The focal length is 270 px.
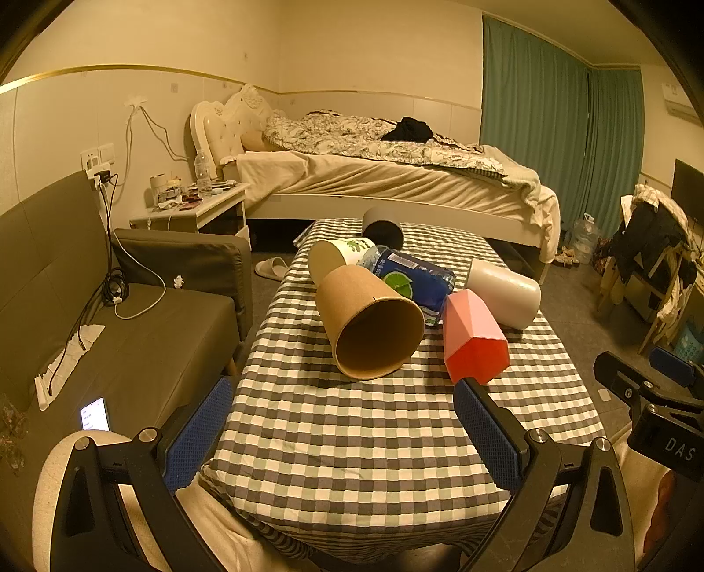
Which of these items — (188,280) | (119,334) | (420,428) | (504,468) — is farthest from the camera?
(188,280)

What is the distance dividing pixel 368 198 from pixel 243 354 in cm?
90.2

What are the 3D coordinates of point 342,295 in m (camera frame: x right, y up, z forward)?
(0.000, 0.005, 0.231)

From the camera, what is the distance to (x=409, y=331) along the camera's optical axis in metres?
0.248

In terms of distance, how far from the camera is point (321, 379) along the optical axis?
241 millimetres

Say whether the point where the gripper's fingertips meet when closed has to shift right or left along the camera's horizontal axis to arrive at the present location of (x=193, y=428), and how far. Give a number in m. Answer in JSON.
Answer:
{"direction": "left", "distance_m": 0.049}

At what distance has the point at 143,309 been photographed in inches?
24.16

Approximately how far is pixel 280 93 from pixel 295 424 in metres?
2.959

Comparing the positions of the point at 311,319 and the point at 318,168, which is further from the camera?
the point at 318,168

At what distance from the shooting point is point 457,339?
22.5 cm

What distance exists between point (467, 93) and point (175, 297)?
2.971 metres

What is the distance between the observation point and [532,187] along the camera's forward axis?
106.8 cm

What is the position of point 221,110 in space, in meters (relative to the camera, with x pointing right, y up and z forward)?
(-0.719, 1.146, 1.207)

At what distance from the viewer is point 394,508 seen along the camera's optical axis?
0.145m

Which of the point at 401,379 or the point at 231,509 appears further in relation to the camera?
the point at 401,379

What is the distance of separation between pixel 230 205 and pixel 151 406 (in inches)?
37.56

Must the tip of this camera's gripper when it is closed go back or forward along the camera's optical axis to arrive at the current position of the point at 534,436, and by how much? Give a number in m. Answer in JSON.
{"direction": "back", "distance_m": 0.069}

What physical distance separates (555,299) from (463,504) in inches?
65.34

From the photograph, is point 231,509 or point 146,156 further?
point 146,156

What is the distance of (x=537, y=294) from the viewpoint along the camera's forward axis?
267 mm

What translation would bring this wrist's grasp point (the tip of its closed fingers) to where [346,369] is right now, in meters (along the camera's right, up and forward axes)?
(0.005, -0.026, 0.104)

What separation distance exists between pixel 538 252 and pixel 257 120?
2130 mm

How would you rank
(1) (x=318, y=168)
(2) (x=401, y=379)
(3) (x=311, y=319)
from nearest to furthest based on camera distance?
(2) (x=401, y=379)
(3) (x=311, y=319)
(1) (x=318, y=168)

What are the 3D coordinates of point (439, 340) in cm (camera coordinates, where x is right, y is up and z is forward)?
(10.9, -4.4, 28.7)

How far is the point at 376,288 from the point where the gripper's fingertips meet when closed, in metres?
0.106

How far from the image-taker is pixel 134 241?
66.9 cm

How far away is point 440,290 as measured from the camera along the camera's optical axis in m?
0.272
